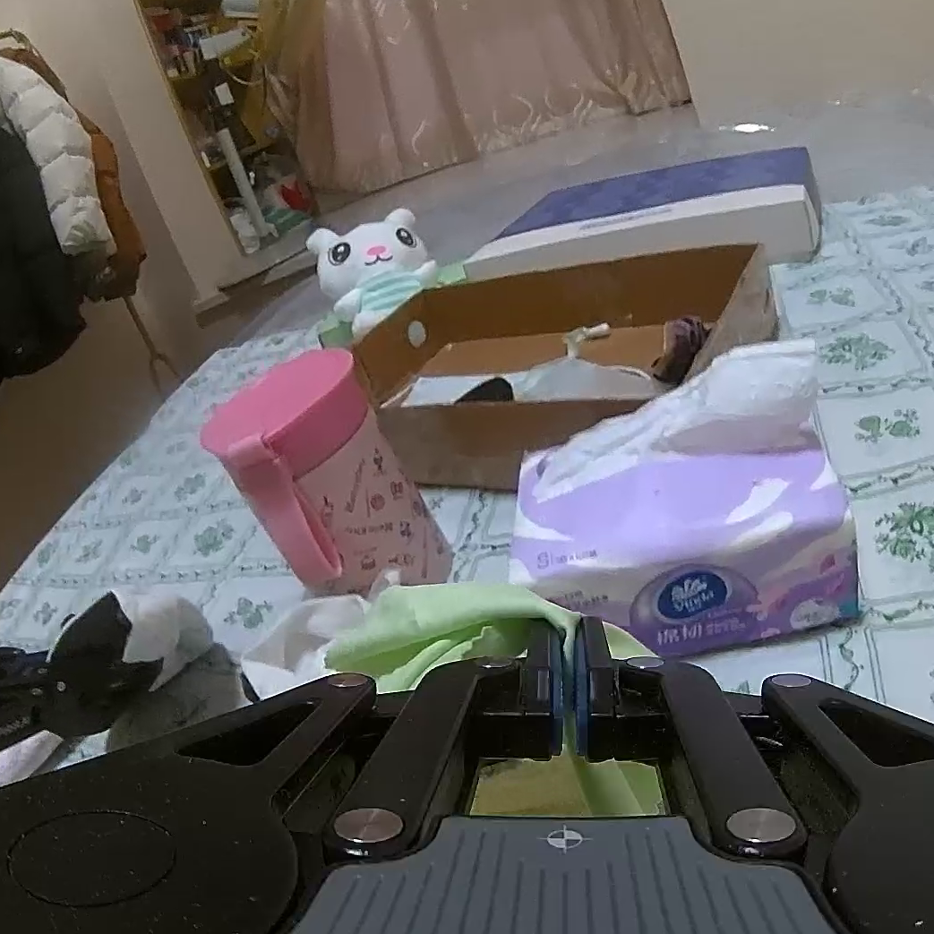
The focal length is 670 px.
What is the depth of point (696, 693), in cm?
8.7
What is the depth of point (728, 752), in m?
0.070
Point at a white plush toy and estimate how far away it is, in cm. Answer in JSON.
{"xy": [373, 263], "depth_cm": 66.0}
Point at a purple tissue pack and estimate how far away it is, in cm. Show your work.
Location: (691, 534)
Edges: (509, 547), (837, 476)
Size in pixels = √((837 − 509)² + (547 − 476)²) = 336 px
Physical size ≈ 13.2 cm
Depth = focal length × physical size / size in pixels = 670 × 13.2 / 336 = 26.3 cm
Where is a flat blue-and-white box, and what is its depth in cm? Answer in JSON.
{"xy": [673, 209], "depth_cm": 60.5}
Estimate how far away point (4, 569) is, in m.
1.126
